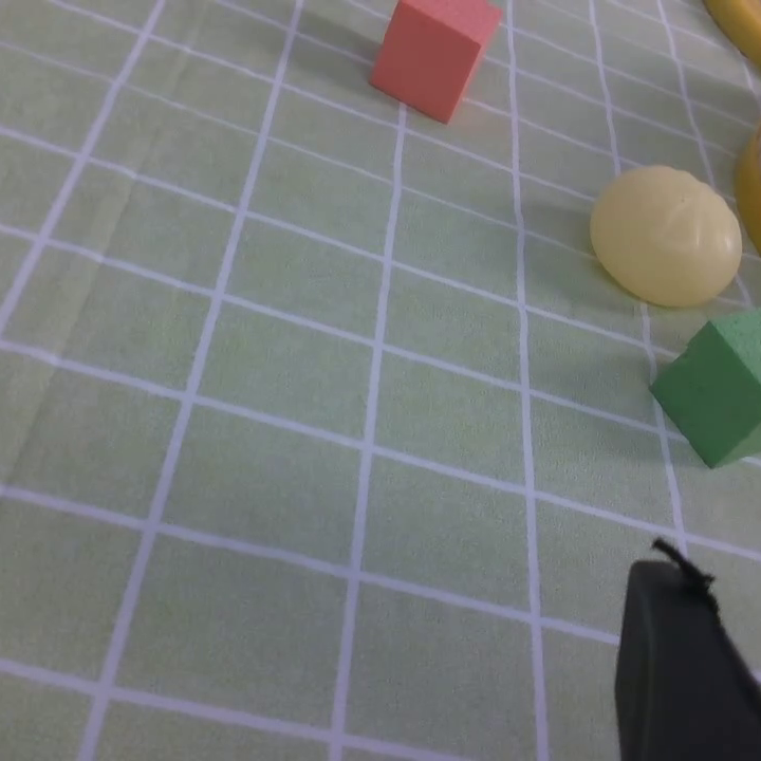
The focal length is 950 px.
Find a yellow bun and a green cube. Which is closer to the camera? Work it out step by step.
Yellow bun: pixel (662, 220), depth ≈ 32.8 cm
Green cube: pixel (746, 384), depth ≈ 28.3 cm
Depths: 28.3 < 32.8
Closer: green cube
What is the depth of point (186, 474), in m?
0.226
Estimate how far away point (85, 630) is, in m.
0.194
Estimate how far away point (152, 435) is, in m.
0.230
